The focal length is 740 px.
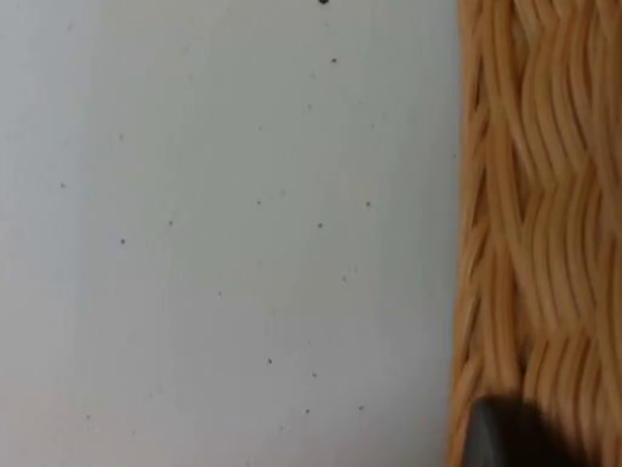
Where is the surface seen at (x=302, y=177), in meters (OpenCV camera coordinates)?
(-0.002, -0.012, 0.158)

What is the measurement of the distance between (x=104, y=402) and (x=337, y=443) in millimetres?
50

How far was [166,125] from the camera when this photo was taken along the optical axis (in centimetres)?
15.1

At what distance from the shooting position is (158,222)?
0.148 m

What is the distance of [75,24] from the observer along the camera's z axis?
0.471 ft

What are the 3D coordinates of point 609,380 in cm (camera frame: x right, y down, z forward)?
(4.0, 2.0, 10.2)

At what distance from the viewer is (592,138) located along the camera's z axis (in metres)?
0.115

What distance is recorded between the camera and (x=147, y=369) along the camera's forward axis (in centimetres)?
14.5

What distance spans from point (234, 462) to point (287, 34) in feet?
0.294

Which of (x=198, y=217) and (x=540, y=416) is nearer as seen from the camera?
(x=540, y=416)

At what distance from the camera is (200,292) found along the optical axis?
0.150 metres

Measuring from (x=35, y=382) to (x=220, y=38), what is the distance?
79 mm

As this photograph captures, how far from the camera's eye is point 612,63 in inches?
4.40

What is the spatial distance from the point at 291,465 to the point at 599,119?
0.297 ft

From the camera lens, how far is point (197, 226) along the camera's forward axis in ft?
0.496

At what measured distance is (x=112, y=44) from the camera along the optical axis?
0.481 feet

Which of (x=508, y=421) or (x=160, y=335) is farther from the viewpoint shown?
(x=160, y=335)

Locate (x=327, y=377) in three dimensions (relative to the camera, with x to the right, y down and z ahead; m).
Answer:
(0.004, 0.031, 0.158)

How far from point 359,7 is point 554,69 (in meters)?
0.053

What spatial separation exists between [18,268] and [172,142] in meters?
0.039

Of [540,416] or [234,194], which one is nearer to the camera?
[540,416]
